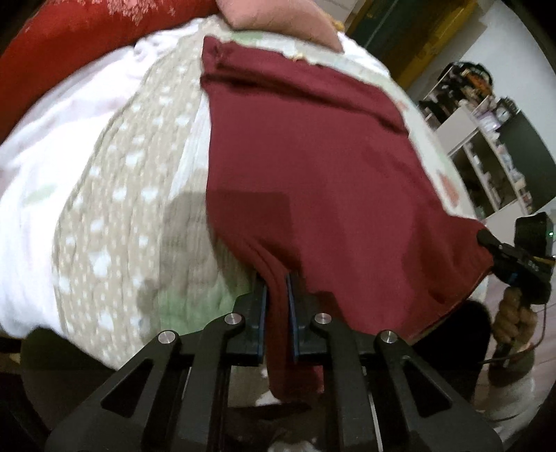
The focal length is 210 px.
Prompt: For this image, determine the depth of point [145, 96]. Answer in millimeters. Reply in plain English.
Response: Measured from the camera, point [145, 96] is 180 mm away.

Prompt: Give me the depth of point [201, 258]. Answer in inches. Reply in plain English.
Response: The distance from the camera to point [201, 258] is 5.4 in.

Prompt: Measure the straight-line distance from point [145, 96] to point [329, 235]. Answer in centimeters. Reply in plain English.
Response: Point [145, 96] and point [329, 235] are 24.9 cm apart.

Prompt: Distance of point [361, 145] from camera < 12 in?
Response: yes

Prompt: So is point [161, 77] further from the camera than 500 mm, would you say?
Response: no

